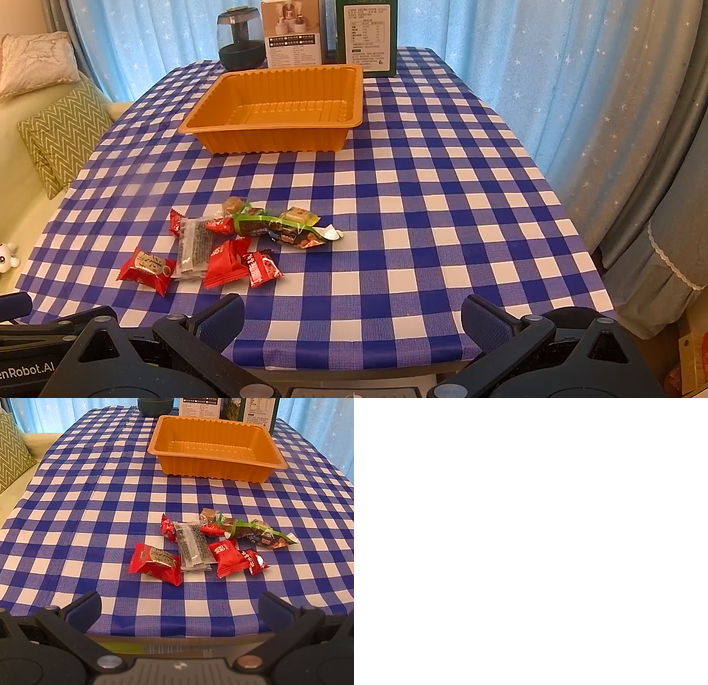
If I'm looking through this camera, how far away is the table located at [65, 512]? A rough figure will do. ~394 mm
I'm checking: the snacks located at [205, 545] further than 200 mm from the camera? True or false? True
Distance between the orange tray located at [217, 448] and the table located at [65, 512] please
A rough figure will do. ~396 mm
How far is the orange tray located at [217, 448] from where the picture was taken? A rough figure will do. ~571 mm
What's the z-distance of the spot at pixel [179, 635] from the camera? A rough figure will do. ~256 mm
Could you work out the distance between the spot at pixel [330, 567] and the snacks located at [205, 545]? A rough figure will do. ~211 mm
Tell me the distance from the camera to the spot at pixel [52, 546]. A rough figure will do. ~339 mm
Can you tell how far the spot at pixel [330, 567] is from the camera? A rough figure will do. ~330 mm
